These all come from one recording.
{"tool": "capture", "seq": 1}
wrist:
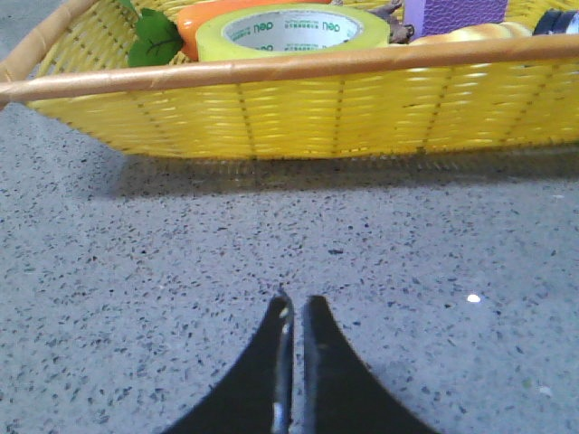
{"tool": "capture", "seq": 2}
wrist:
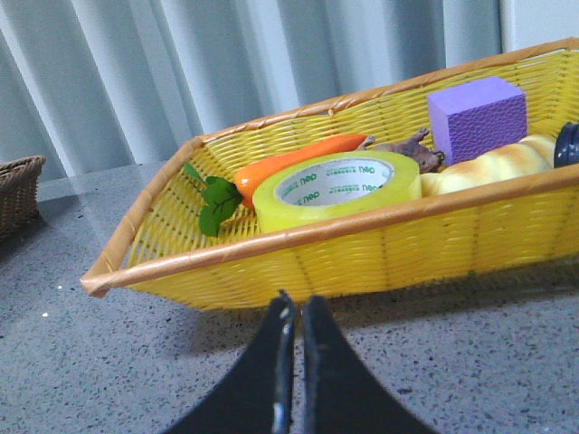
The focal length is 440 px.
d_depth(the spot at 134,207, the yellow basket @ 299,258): 8.8cm
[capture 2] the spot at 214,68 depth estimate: 66.1cm
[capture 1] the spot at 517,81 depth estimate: 19.0cm
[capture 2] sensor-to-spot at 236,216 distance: 40.8cm
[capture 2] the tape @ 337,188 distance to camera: 34.3cm
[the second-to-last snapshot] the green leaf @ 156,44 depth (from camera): 33.1cm
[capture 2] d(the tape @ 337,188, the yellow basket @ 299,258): 12.4cm
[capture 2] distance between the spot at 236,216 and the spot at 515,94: 24.8cm
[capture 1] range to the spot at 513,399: 14.2cm
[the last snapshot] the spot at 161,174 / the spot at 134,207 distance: 6.7cm
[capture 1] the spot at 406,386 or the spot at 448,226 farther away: the spot at 448,226
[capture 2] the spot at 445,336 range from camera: 22.7cm
